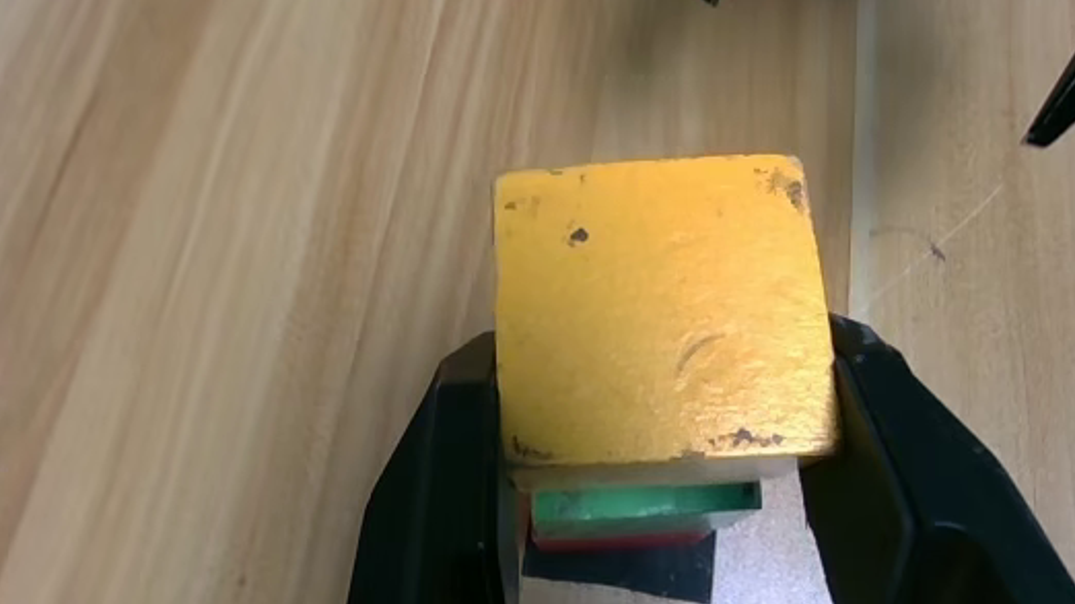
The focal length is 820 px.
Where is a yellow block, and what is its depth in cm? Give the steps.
Position in the image: (666, 343)
Edge pixels: (496, 333), (827, 313)
Apparent span = √((827 − 496)² + (333 − 313)²) = 332 px
Actual span ≈ 4.6 cm
Depth = focal length × actual span / apparent span = 820 × 4.6 / 332 = 11.4 cm
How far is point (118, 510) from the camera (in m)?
0.22
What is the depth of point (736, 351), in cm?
11.0
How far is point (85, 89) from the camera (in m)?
0.26
